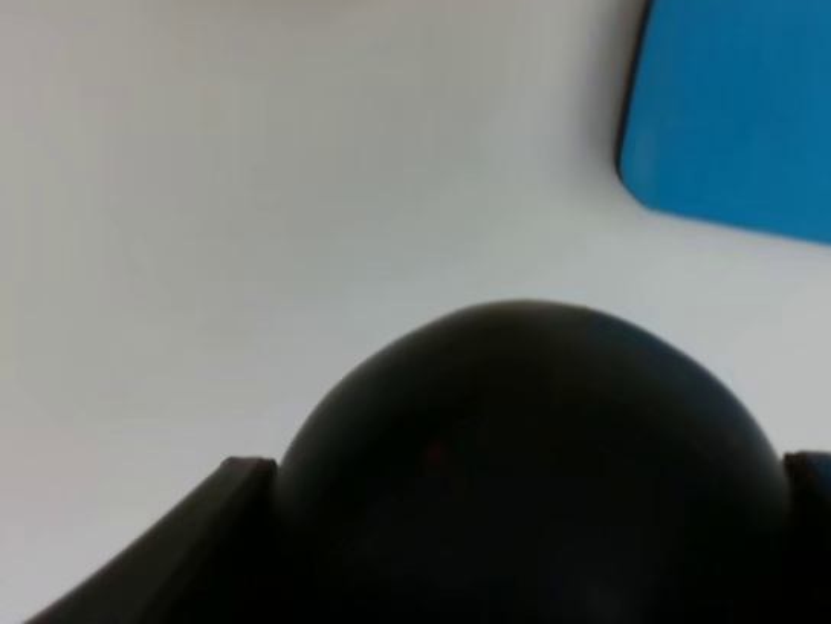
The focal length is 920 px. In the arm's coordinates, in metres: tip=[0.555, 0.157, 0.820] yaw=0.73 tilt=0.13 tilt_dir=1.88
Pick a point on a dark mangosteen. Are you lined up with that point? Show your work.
Dark mangosteen: at (527, 441)
Going straight down, the gripper lands at: (490, 287)
Error right in the image ≈ -0.003 m
Error up in the image ≈ 0.025 m (as if seen from straight overhead; perspective puts the point's pixel below the landing spot)
Image right, in the arm's axes = (cos(yaw), sin(yaw)) = (cos(0.73), sin(0.73)) = (0.745, 0.667)
Image up, in the arm's axes = (-sin(yaw), cos(yaw)) = (-0.667, 0.745)
Move = error right × image right + error up × image up = -0.003 × (0.745, 0.667) + 0.025 × (-0.667, 0.745) = (-0.019, 0.017) m
Goal = tip + move = (0.555, 0.157) + (-0.019, 0.017) = (0.536, 0.174) m
Length of the move = √((-0.019)² + 0.017²) = 0.025 m
Lined up (within 0.02 m)? 0.025 ≥ 0.02, so no
